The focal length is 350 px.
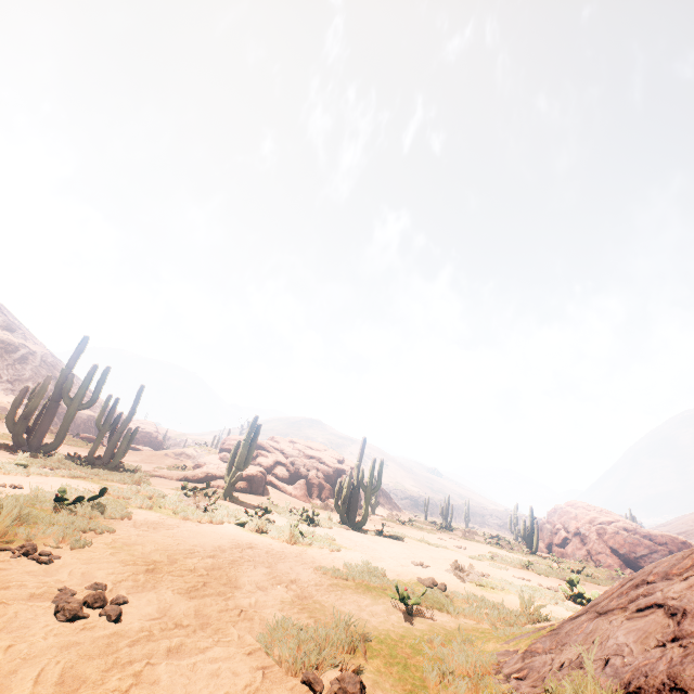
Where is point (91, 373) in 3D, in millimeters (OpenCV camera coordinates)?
(-12200, 1269, 16578)

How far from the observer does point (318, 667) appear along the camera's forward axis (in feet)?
9.20

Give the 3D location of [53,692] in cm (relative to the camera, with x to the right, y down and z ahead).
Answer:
(-165, 194, 195)

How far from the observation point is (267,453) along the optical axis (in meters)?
27.4

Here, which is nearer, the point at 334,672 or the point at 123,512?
the point at 334,672

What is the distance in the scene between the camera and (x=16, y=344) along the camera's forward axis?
40906 millimetres

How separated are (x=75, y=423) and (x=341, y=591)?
47456mm

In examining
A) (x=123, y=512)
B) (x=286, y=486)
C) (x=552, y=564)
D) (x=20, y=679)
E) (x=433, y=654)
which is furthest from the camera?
(x=286, y=486)

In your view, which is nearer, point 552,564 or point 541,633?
point 541,633

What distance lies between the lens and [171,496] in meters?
10.8

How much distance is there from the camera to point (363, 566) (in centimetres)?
683

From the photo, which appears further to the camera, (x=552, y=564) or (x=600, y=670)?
(x=552, y=564)

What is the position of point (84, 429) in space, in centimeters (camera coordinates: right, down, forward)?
(-3114, 982, 4109)

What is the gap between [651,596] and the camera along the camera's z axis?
288 cm

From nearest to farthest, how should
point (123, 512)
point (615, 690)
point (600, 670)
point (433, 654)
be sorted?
point (615, 690) < point (600, 670) < point (433, 654) < point (123, 512)

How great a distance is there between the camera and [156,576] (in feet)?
13.3

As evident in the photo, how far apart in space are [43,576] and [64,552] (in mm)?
876

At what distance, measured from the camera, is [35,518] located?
493 centimetres

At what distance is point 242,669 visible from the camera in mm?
2535

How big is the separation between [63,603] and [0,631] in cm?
40

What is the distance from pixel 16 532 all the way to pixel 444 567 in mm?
9448

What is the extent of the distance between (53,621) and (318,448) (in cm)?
2990

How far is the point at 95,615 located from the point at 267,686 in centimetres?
158
